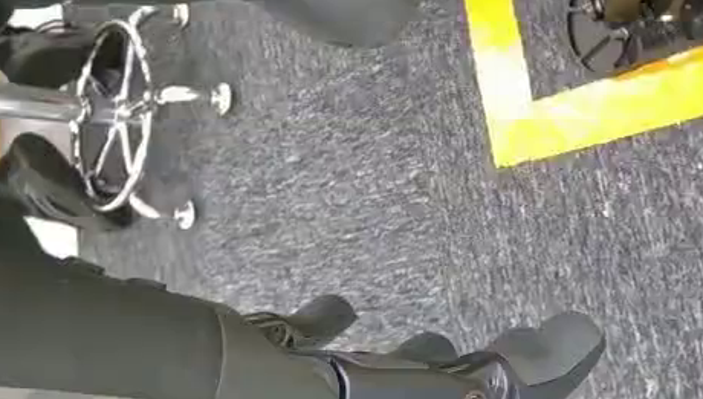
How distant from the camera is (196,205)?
108.4 cm

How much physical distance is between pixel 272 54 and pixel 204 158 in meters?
0.218

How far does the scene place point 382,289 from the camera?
32.16 inches

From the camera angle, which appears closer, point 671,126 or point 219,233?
point 671,126

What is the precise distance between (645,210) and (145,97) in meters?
0.834

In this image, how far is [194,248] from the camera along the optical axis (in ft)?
3.571

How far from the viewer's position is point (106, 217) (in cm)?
121.1

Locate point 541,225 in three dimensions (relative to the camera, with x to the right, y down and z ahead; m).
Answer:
(0.196, 0.027, 0.666)

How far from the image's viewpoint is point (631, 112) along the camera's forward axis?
0.598 metres

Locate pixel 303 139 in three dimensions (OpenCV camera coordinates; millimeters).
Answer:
(-63, -82, 913)

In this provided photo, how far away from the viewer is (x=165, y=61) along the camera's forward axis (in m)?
1.147

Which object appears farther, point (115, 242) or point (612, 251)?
point (115, 242)

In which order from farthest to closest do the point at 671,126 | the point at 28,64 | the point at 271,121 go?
the point at 28,64 → the point at 271,121 → the point at 671,126

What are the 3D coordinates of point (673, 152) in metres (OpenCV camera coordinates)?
(0.293, -0.043, 0.572)

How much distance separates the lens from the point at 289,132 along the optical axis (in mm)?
932

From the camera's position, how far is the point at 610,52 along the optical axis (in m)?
0.602

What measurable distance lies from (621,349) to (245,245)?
0.571 m

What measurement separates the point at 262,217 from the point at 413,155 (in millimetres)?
288

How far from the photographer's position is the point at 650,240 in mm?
589

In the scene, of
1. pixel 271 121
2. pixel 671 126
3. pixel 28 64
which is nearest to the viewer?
pixel 671 126

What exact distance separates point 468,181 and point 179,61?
60.4cm

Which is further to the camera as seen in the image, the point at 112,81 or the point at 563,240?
the point at 112,81

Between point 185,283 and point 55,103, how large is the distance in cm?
34.6
